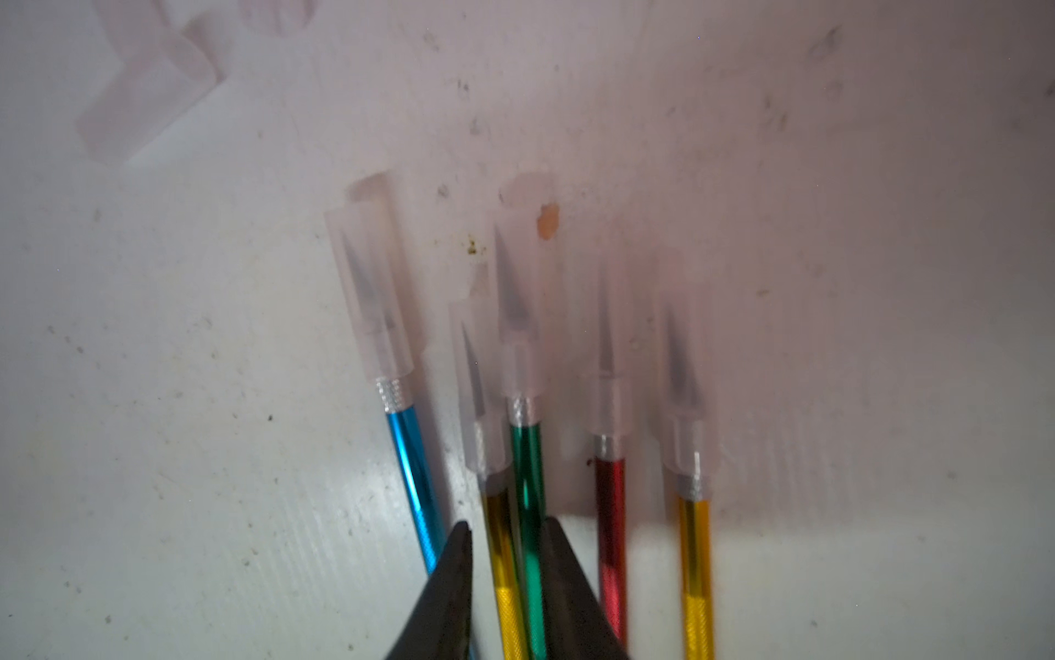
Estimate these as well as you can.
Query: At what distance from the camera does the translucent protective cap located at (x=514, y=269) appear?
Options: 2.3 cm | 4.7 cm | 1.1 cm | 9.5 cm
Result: 9.5 cm
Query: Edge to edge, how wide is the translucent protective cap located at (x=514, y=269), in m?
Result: 0.011 m
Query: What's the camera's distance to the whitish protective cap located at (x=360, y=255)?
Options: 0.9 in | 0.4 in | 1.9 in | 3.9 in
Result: 3.9 in
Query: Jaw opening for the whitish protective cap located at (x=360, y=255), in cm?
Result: 1.5 cm
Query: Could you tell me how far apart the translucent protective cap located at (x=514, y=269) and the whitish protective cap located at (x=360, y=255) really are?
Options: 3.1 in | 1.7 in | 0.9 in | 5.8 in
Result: 1.7 in
